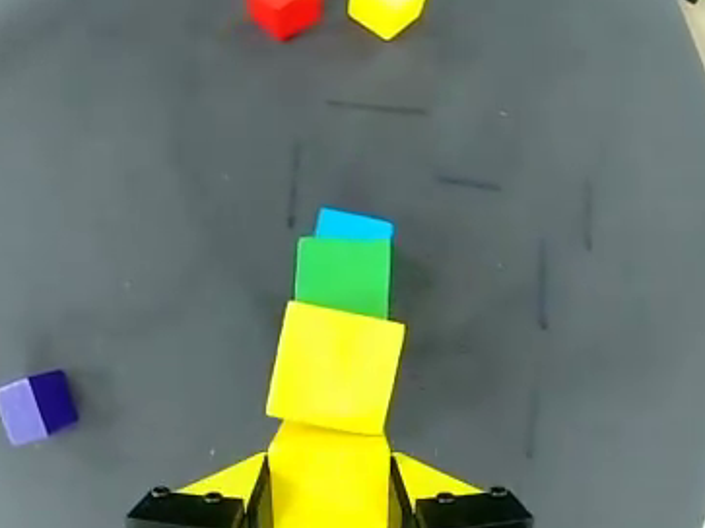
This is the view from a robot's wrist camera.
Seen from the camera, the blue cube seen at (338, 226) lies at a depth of 6.3in.
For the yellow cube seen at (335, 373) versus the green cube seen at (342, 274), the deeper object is the green cube.
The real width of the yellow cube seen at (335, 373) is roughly 1.2in.
